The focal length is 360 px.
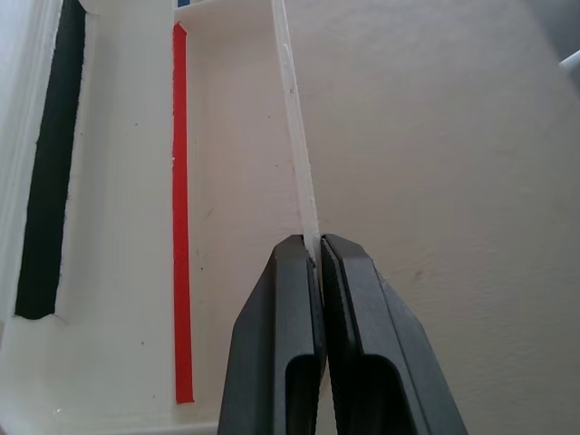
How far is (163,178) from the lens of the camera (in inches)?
5.29

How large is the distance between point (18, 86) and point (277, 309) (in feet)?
0.404

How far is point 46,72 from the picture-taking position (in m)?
0.133

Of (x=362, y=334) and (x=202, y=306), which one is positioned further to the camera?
(x=202, y=306)

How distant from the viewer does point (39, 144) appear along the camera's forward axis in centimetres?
12.4

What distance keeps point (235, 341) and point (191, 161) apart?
3.57 inches

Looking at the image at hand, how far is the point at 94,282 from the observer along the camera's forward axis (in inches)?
4.72

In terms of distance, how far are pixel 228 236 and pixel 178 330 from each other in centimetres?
3.5

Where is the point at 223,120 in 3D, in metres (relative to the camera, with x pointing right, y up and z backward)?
(-0.027, 0.040, -0.146)

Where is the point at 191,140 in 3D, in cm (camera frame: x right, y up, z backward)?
(-3.9, 3.1, -14.1)

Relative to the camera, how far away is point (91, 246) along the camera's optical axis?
12.4cm

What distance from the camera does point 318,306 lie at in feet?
0.238

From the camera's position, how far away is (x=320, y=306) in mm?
74

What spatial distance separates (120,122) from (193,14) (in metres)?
0.063

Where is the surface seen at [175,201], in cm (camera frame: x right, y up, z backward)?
(-4.2, 0.6, -13.1)

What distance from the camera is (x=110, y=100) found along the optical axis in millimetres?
146

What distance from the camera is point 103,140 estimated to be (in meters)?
0.138

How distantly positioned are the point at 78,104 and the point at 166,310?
0.093 m

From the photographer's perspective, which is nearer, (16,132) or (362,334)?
(362,334)

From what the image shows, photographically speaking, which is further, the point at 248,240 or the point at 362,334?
the point at 248,240

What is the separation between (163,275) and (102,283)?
0.068ft
